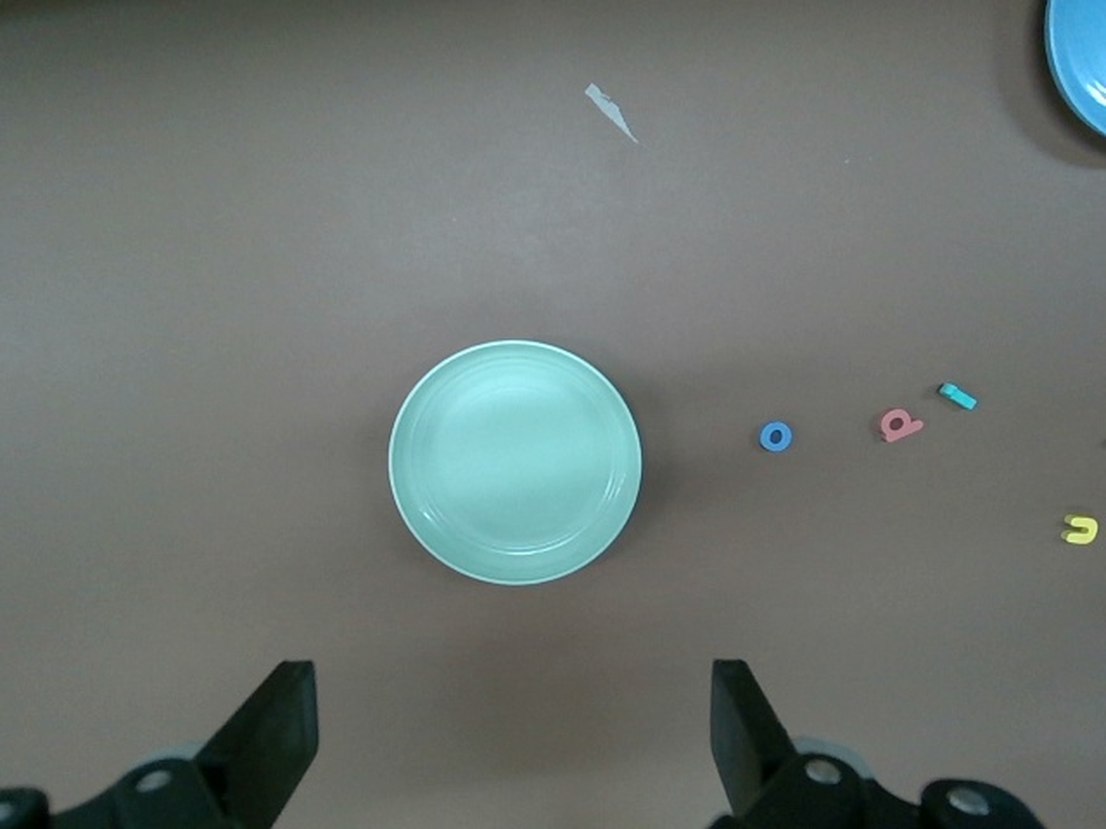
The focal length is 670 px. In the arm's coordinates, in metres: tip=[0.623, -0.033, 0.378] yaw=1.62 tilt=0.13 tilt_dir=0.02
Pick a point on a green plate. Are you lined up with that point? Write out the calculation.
Green plate: at (515, 448)
Where the gripper would land: (546, 398)
Offset right in the image ≈ -0.026 m
Offset up in the image ≈ -0.040 m
Image right, in the arm's axes = (cos(yaw), sin(yaw)) = (cos(1.62), sin(1.62)) = (-0.049, 0.999)
Image up, in the arm's axes = (-sin(yaw), cos(yaw)) = (-0.999, -0.049)
Move = offset right · image right + offset up · image up = -0.026 · (-0.049, 0.999) + (-0.040) · (-0.999, -0.049) = (0.041, -0.024) m
Goal = tip + move = (0.623, -0.033) + (0.041, -0.024) = (0.664, -0.057) m
Distance to move = √(0.041² + (-0.024)²) = 0.048 m
Lined up (within 0.02 m)? 0.048 ≥ 0.02, so no
